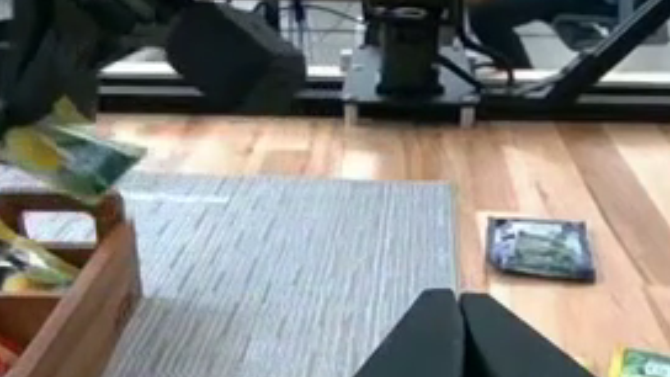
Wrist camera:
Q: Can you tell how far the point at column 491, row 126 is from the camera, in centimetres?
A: Approximately 72.3 cm.
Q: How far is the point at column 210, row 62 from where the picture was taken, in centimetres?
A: Depth: 30.1 cm.
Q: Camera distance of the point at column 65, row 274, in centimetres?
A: 39.4 cm from the camera.
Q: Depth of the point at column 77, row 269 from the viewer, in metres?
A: Its depth is about 0.404 m.
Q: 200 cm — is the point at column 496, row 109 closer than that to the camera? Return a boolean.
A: true
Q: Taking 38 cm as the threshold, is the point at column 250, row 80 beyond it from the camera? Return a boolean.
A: false
